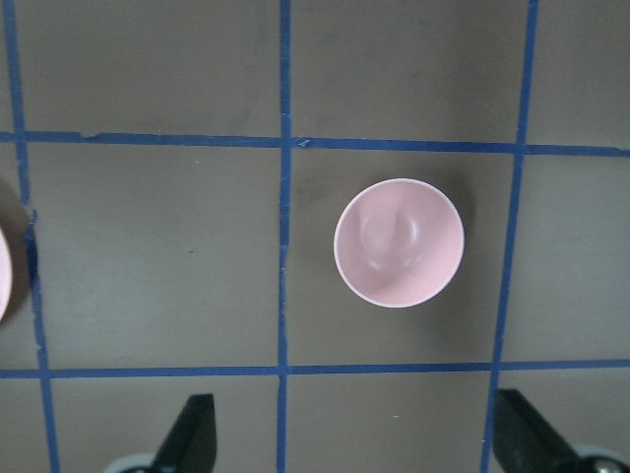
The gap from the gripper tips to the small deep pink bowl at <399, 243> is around 0.316 m.
